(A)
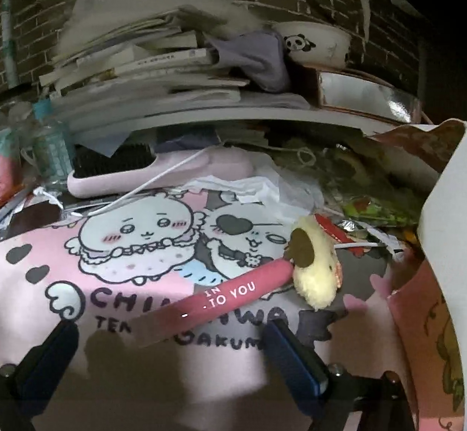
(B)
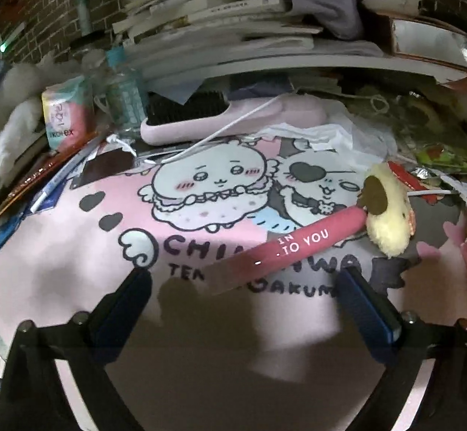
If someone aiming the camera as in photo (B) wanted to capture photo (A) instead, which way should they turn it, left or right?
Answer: Right
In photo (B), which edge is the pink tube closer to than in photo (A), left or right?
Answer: Right
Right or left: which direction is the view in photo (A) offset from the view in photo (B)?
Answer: Right
